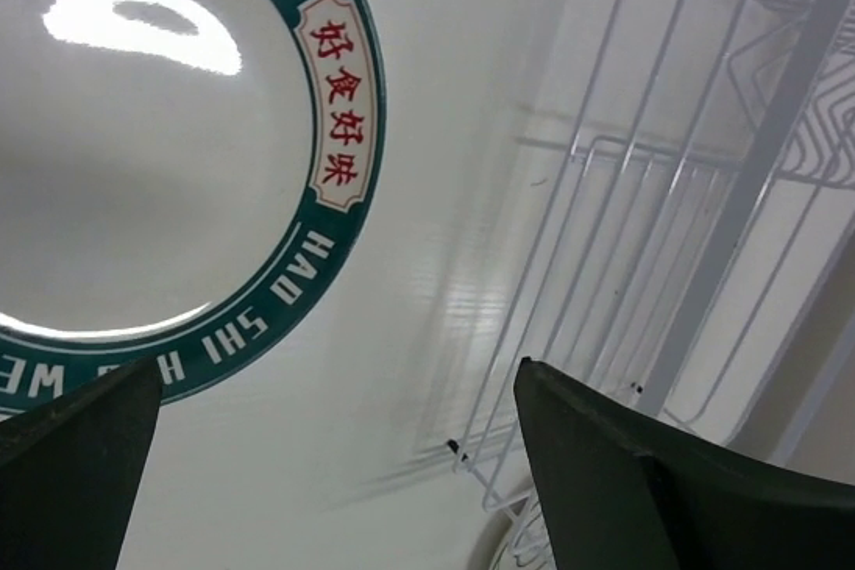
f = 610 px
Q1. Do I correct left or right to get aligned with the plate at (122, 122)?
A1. Left.

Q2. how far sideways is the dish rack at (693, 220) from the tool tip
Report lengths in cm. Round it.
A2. Right: 26cm.

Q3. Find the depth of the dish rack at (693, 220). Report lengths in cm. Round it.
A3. 46cm.

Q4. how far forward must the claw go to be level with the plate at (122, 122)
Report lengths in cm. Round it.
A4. 8cm.

